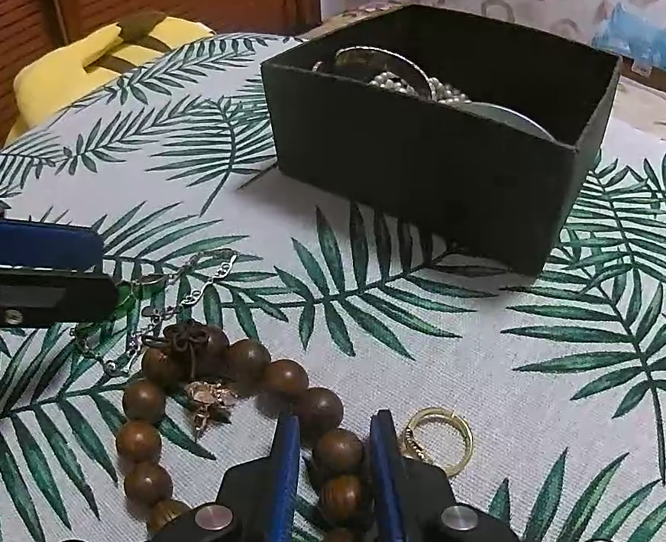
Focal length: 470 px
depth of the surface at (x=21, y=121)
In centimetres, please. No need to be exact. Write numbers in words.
fifty-two centimetres
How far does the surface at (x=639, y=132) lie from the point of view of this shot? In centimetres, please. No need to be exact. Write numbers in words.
twenty-four centimetres
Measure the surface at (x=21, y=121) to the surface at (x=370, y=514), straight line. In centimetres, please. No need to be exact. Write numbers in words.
sixty-five centimetres
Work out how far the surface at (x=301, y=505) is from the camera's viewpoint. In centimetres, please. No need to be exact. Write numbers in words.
eleven centimetres
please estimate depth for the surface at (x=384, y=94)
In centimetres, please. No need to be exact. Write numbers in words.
fifteen centimetres
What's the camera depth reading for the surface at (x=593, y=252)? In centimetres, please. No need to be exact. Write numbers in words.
seventeen centimetres
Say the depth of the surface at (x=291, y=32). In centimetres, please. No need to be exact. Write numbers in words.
one hundred twenty-nine centimetres
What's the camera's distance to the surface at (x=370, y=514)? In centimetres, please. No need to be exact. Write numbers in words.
eleven centimetres
